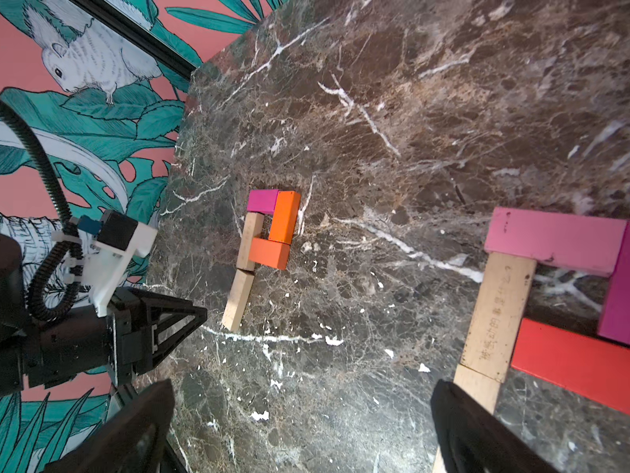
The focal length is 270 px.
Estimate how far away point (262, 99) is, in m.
0.437
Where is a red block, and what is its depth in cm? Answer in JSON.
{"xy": [543, 358], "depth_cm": 15.4}
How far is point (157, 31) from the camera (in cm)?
61.4
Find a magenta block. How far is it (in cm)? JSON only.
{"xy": [262, 199], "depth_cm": 36.2}
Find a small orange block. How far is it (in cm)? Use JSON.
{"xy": [270, 253], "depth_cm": 33.1}
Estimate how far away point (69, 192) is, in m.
0.567
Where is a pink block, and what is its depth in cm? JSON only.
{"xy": [572, 242], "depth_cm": 15.5}
